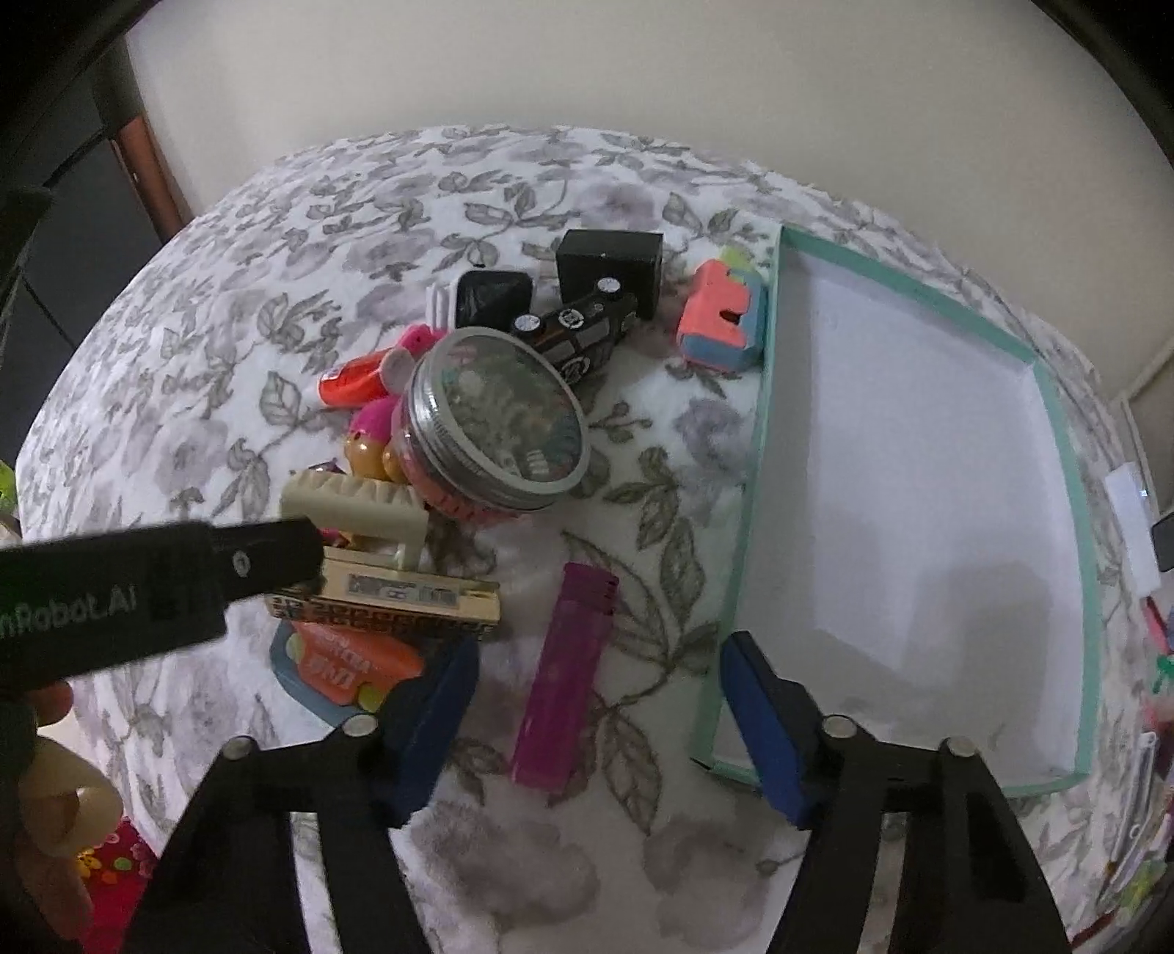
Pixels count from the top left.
Width of the purple lighter please. Report lengths in inches. Number only.
0.8
Quick one: depth of the purple lighter, in inches? Number only.
5.9
